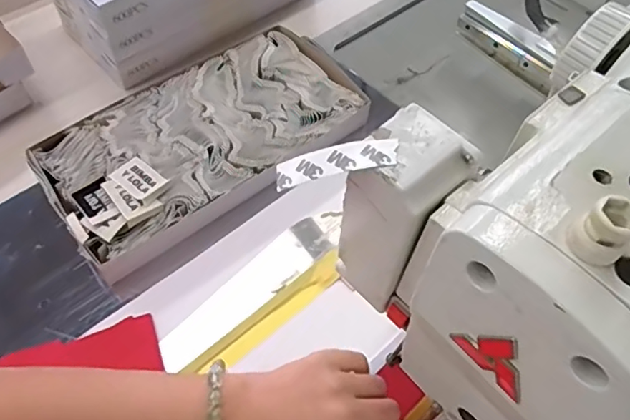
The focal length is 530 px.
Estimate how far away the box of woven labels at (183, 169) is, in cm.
54.3
